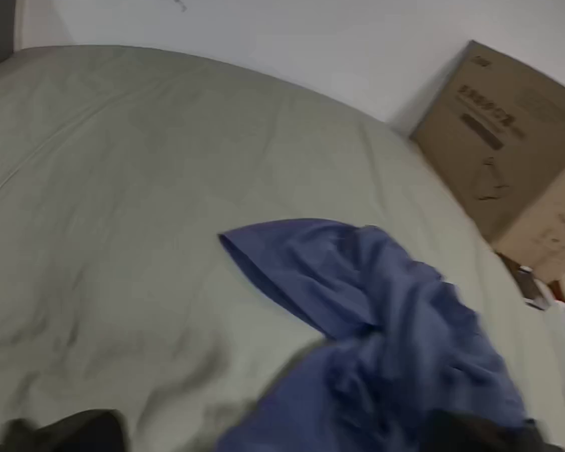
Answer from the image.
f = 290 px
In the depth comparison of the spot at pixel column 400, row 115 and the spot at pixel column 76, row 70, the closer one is the spot at pixel column 76, row 70.
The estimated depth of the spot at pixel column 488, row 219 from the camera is 64.1 cm.
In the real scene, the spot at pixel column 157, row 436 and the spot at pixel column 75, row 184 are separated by 24.4 cm, point to point.
